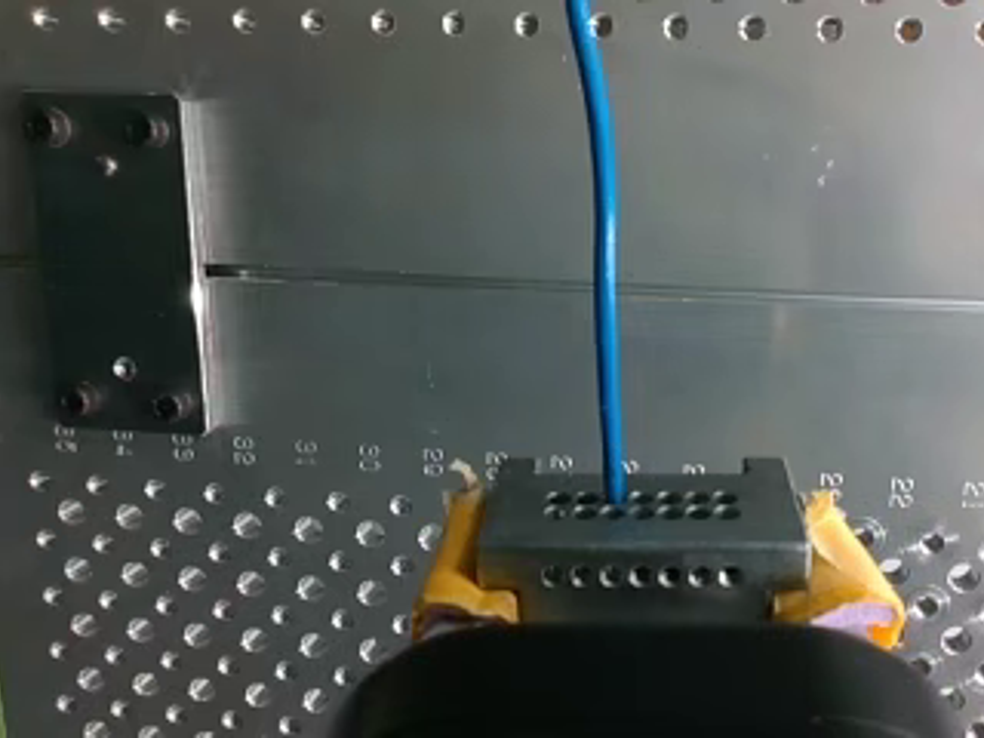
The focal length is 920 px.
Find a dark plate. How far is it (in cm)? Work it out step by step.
Pixel: (115, 259)
Edges: (101, 92), (134, 429)
Size in the image = √((134 − 101)² + (429 − 92)²) = 339 px
Physical size ≈ 9.9 cm
Depth = focal length × physical size ÷ size in the image = 920 × 9.9 ÷ 339 = 26.9 cm
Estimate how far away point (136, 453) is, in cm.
29.3
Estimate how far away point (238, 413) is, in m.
0.286
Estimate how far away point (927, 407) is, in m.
0.262
